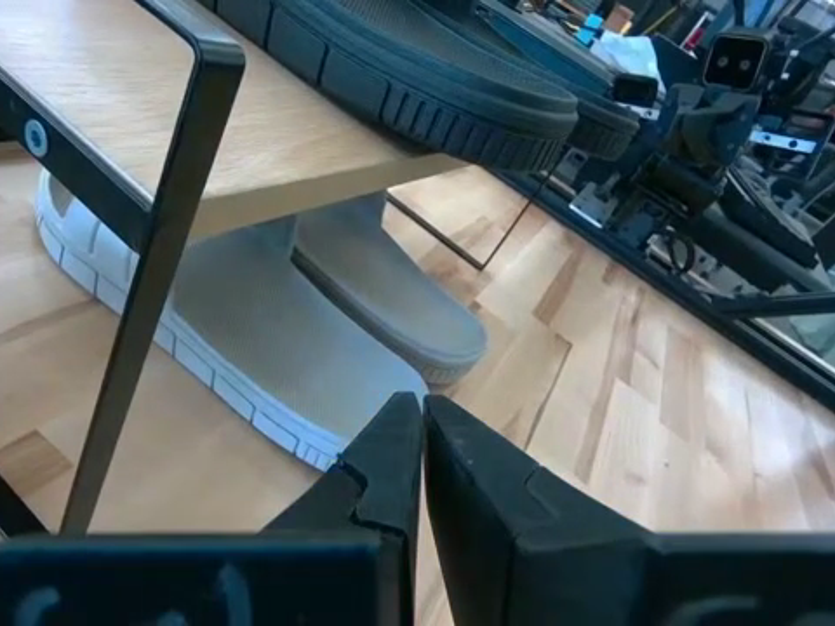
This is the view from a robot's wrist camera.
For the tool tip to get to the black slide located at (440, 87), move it 11 millimetres right, 63 millimetres up and 91 millimetres forward.
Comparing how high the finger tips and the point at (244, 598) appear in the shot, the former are higher.
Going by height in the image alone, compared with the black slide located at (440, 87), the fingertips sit lower.
